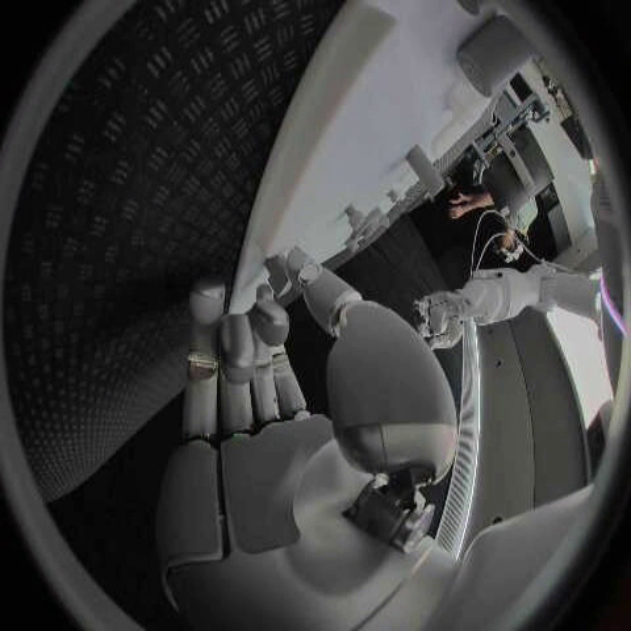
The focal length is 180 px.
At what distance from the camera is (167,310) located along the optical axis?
0.297 ft

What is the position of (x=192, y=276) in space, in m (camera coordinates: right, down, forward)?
(-0.070, -0.018, 0.091)

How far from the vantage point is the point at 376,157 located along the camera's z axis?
0.288 ft

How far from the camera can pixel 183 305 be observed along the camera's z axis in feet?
0.333

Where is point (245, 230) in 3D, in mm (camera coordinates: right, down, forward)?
(-39, -40, 98)

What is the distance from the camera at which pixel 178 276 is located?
0.080 m

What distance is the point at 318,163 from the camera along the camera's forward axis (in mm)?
63

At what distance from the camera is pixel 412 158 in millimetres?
110

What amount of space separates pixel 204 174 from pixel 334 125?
5.0 cm

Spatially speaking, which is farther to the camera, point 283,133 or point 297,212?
point 297,212

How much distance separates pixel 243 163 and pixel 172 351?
14.4 centimetres

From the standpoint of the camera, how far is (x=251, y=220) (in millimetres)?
89

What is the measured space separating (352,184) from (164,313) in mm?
138

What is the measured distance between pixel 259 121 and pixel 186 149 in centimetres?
2.9

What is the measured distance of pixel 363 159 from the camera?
0.268 ft

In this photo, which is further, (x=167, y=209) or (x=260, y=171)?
(x=260, y=171)

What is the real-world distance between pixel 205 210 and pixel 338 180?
0.068 m

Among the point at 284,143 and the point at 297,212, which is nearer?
the point at 284,143

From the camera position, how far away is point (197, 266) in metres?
0.088

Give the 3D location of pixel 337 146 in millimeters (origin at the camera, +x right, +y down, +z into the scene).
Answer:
(11, -55, 60)
